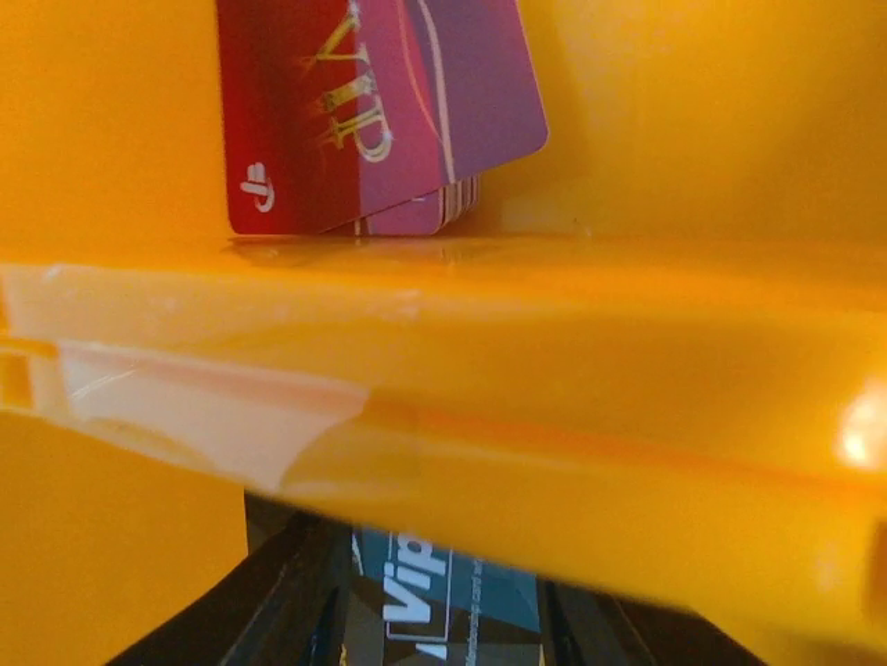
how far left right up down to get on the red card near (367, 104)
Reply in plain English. 1 cm to the left and 7 cm up.
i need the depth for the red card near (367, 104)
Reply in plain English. 10 cm, roughly.
